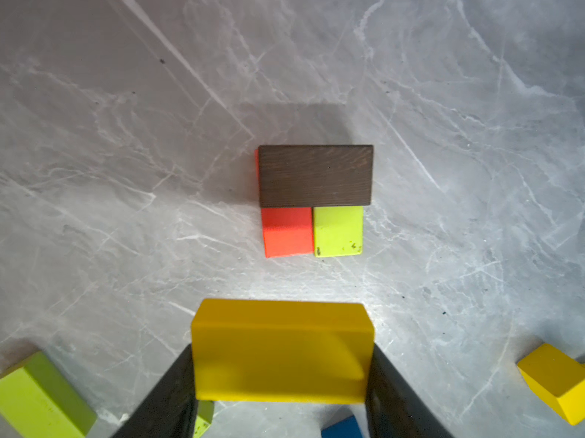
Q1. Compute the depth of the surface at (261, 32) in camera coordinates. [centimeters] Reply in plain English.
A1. The distance from the camera to the surface at (261, 32) comes out to 13.9 centimeters.

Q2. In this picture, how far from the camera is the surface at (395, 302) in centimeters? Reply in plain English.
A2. The surface at (395, 302) has a depth from the camera of 18.5 centimeters.

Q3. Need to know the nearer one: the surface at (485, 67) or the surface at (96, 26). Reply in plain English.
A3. In this photo, of the surface at (485, 67) and the surface at (96, 26), the one closer to the camera is the surface at (96, 26).

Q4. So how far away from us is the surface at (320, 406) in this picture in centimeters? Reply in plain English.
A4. The surface at (320, 406) sits 19.6 centimeters from the camera.

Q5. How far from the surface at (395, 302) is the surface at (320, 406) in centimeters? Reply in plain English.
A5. The distance of the surface at (320, 406) from the surface at (395, 302) is about 9.4 centimeters.

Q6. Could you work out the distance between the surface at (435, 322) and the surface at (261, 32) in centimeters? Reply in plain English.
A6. The distance of the surface at (435, 322) from the surface at (261, 32) is about 21.8 centimeters.

